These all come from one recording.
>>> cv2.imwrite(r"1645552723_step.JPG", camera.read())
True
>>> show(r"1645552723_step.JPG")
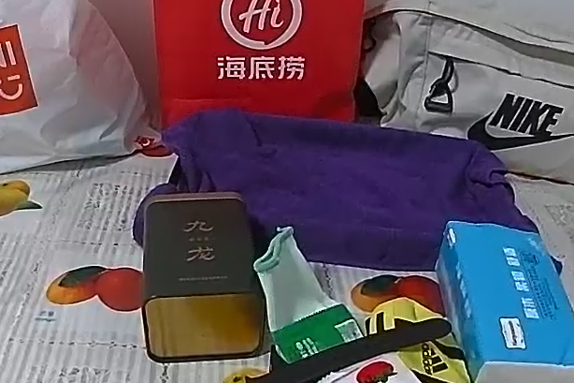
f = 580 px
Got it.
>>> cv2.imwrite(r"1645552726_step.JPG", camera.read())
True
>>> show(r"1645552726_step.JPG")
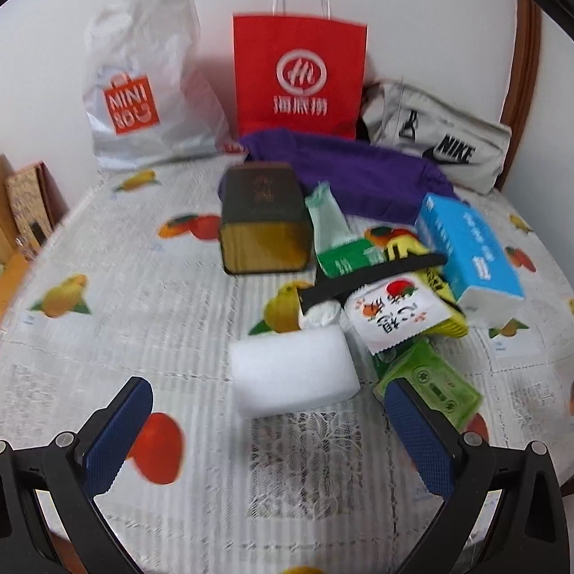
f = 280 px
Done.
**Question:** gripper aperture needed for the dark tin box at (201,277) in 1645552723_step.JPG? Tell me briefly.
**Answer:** Something like 7.4 cm.

